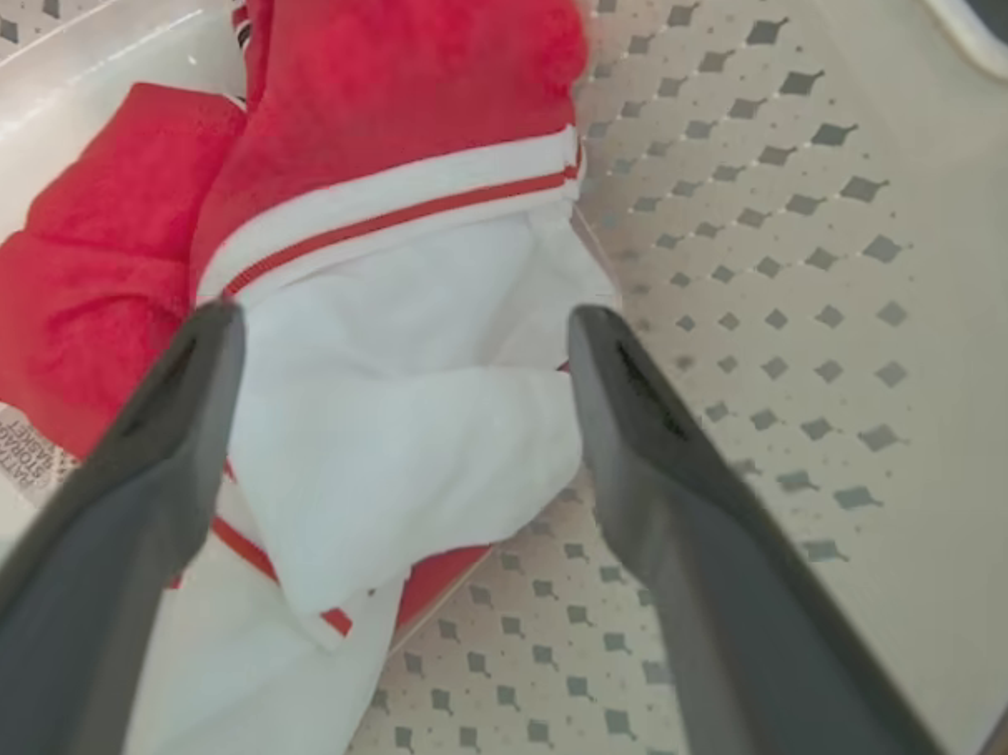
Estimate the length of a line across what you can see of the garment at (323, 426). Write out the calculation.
Physical span ≈ 14.2 cm
Endpoints: (39, 198), (480, 552)
Span in the image = sqrt((480 - 39)^2 + (552 - 198)^2) = 566 px
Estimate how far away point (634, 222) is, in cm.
23.2
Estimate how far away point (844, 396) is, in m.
0.183
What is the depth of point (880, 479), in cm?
16.6
